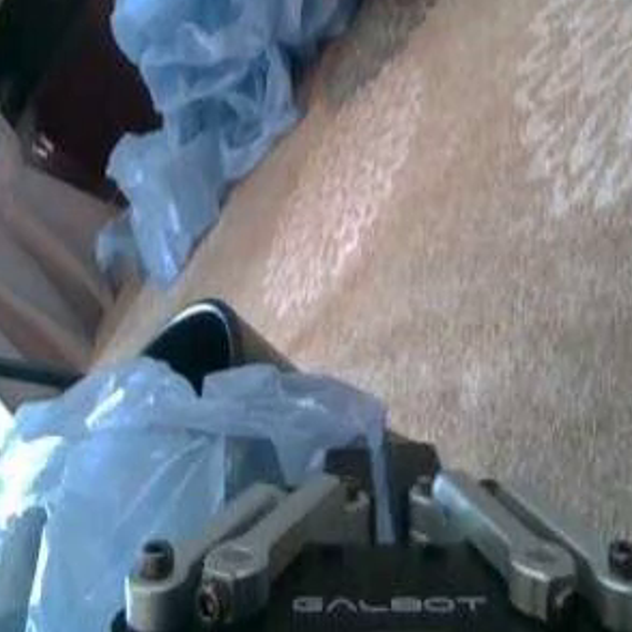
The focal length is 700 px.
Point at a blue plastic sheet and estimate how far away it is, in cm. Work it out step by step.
Position in the image: (220, 16)
Endpoints: (113, 23), (343, 26)
Size in the image = √((343 - 113)² + (26 - 23)²) = 230 px
Real size ≈ 47.9 cm
Distance from the camera = focal length · real size / size in the image = 700 · 47.9 / 230 = 145.8 cm
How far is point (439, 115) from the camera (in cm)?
84.7
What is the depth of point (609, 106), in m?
0.600
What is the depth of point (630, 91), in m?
0.584
